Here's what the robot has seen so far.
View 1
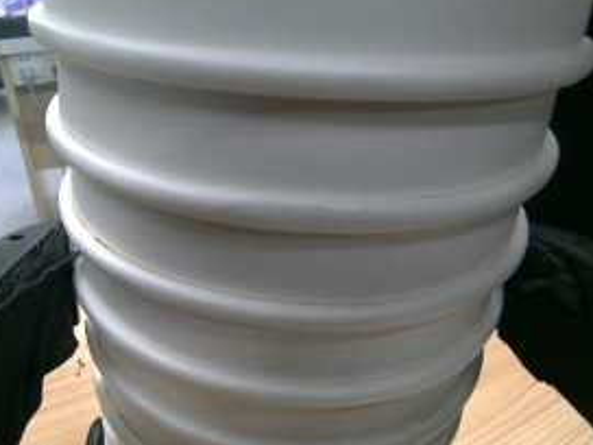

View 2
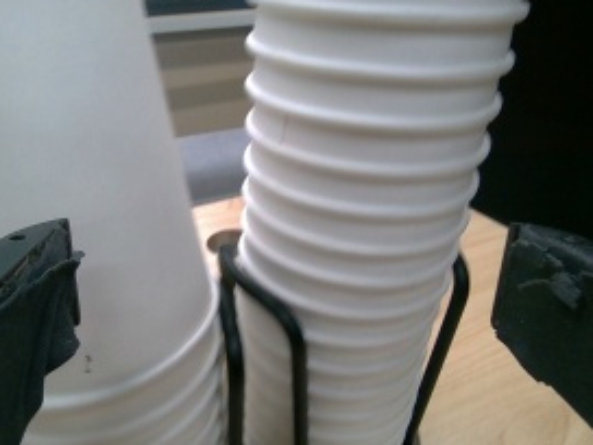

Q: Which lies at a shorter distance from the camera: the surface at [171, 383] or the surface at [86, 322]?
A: the surface at [86, 322]
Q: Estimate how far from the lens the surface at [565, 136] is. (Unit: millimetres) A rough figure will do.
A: approximately 1135mm
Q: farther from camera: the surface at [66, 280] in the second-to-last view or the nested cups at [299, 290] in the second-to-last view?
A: the surface at [66, 280] in the second-to-last view
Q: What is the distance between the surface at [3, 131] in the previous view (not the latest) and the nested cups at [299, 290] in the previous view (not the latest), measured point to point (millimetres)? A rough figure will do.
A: approximately 3177mm
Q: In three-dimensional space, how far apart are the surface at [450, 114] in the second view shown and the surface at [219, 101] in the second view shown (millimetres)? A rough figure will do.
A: approximately 1611mm
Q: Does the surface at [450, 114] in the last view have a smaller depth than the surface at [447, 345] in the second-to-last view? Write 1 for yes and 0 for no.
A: 0
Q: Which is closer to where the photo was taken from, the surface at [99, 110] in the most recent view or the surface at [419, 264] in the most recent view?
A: the surface at [99, 110] in the most recent view
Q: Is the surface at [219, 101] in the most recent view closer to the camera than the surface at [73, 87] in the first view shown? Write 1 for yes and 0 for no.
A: 0
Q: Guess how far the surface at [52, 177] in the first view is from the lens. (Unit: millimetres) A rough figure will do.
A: approximately 1453mm
